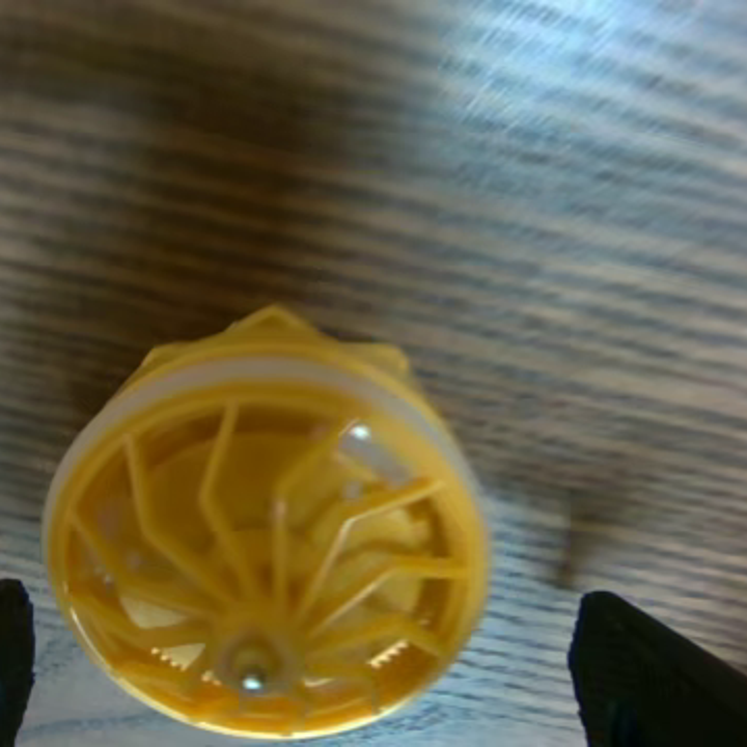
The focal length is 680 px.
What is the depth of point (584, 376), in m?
0.091
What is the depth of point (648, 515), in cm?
9.8
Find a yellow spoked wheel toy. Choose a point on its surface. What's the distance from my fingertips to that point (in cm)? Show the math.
Where the fingertips would meet: pixel (300, 614), depth ≈ 9.5 cm
Yellow spoked wheel toy: pixel (270, 528), depth ≈ 7.5 cm
Forward = object depth - fingertip depth = 7.5 - 9.5 = -2.0 cm
Right of the fingertips ≈ -0.3 cm
Down from the fingertips ≈ -1.7 cm
Distance = sqrt(forward^2 + right^2 + down^2) = sqrt((-2.0)^2 + (-0.3)^2 + (-1.7)^2) = 2.6 cm
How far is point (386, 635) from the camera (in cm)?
7.9
